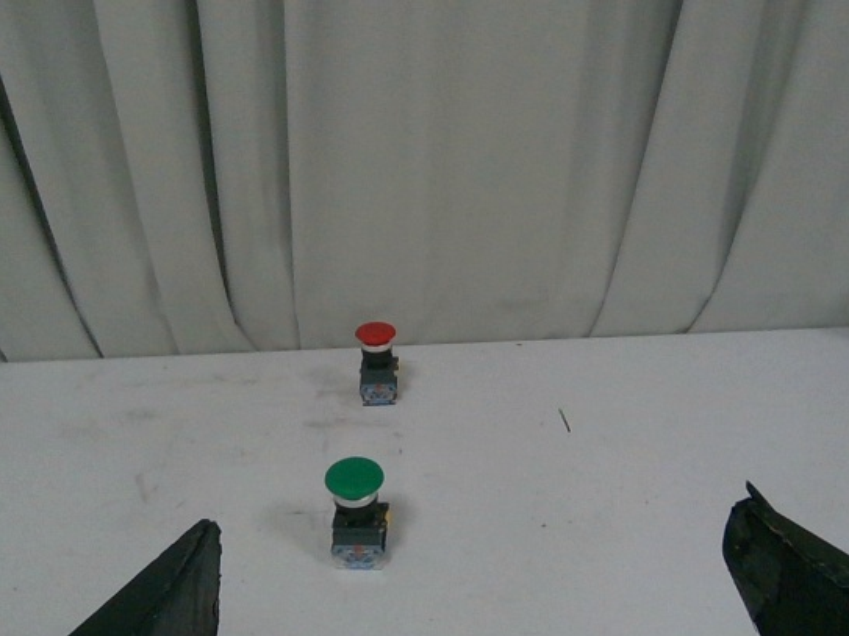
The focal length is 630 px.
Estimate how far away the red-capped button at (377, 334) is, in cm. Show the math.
Physical size ≈ 3.6 cm
Endpoints: (355, 334), (394, 334)
Apparent size = 394 - 355 = 39 px
Distance from the camera = focal length * physical size / apparent size = 630 * 3.6 / 39 = 58.2 cm
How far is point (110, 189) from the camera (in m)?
0.597
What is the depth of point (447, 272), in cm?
65.6
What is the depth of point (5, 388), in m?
0.663
